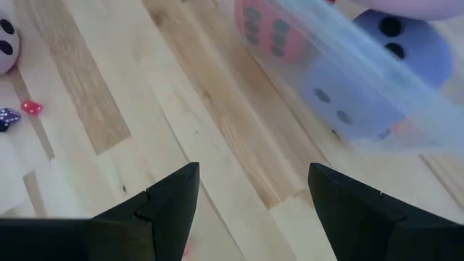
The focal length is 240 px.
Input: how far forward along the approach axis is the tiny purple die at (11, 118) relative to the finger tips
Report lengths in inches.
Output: About 7 in.
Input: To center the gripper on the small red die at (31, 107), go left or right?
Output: From what I can see, left.
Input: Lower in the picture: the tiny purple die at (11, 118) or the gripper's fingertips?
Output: The gripper's fingertips are lower in the picture.
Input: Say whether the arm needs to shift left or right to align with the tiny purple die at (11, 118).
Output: Confirmed: left.
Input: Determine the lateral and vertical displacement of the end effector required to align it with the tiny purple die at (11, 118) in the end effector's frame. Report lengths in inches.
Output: Move 11 in left and 1 in down.
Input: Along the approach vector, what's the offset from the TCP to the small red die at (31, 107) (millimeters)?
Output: Close to 172 mm.
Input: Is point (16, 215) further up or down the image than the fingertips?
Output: In the image, point (16, 215) appears further down.
